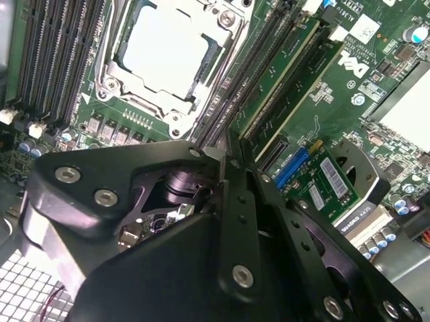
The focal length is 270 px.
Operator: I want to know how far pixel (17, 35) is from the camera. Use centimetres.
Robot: About 16.5 centimetres
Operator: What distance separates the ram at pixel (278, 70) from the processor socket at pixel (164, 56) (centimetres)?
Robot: About 6.8 centimetres
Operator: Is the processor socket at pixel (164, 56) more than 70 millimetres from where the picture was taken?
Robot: Yes
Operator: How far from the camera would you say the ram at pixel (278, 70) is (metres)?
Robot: About 0.152 metres
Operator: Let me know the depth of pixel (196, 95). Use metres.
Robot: About 0.173 metres
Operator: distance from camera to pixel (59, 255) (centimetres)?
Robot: About 6.8 centimetres
